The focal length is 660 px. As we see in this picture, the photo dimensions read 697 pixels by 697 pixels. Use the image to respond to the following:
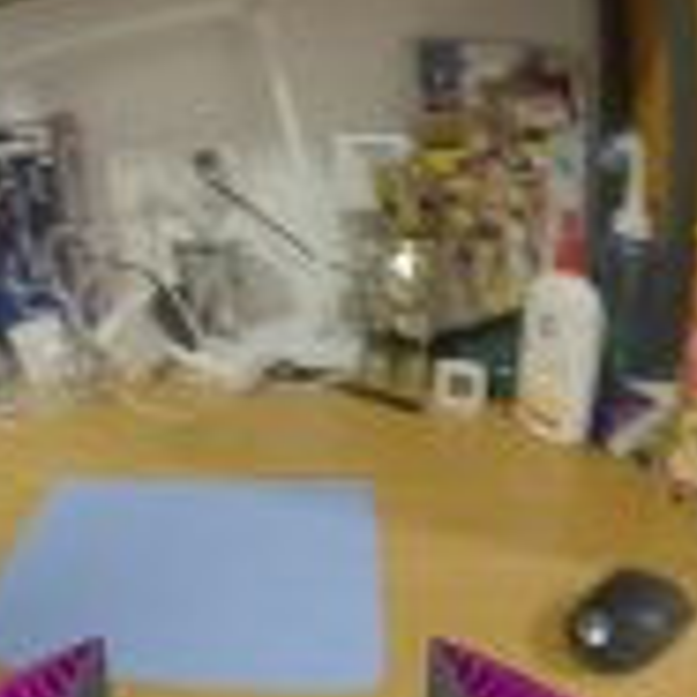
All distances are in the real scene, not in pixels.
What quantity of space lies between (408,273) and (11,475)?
44.5cm

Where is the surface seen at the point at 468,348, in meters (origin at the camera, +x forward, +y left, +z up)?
(0.704, -0.131, 0.001)

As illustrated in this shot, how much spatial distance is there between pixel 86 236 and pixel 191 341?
239 millimetres

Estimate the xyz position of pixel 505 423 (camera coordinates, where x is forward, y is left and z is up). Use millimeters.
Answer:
(604, -149, -68)

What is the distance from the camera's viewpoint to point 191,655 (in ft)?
1.111

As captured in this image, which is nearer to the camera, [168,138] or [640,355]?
[640,355]

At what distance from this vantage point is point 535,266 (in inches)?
29.51

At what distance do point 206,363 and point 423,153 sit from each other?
324 mm

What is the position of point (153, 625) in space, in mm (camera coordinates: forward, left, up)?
(360, 115, -168)

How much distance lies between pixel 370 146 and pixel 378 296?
171 mm

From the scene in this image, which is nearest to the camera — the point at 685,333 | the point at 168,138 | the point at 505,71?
the point at 685,333

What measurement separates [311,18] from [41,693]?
2.477 feet

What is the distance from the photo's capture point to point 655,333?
0.632 metres

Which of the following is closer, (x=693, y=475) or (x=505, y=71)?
(x=693, y=475)

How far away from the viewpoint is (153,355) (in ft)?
2.313

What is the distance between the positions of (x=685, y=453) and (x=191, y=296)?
500 mm

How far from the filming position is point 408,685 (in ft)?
1.055

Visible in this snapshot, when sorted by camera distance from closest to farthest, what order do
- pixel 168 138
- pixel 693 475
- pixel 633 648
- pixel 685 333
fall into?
1. pixel 633 648
2. pixel 693 475
3. pixel 685 333
4. pixel 168 138

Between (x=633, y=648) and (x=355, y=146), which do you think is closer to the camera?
(x=633, y=648)

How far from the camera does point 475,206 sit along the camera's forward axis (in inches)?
28.46

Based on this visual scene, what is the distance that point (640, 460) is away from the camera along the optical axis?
53.1 cm

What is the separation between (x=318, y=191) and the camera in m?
0.778

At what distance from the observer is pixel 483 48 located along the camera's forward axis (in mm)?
657
